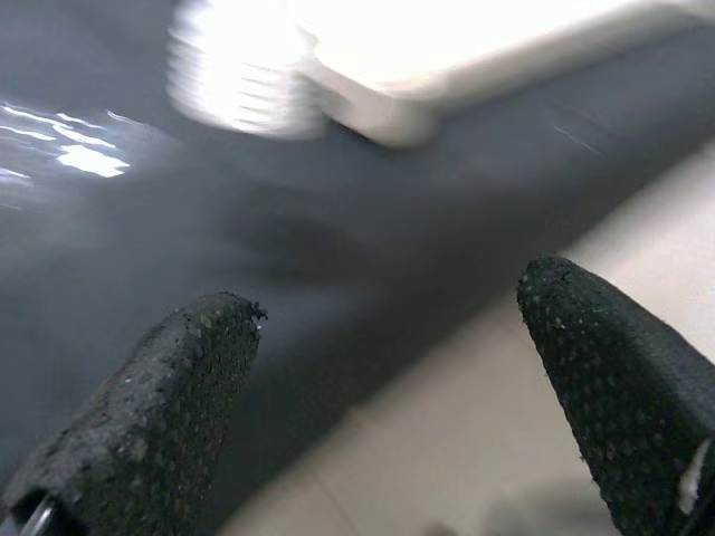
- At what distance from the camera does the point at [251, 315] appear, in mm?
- 97 millimetres
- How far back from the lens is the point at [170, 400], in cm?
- 6.3 centimetres
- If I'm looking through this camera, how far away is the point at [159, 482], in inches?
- 2.4 inches
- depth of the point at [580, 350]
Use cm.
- 7.8 centimetres
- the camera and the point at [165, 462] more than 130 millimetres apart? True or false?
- false
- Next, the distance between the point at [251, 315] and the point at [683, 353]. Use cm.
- 7.7 centimetres
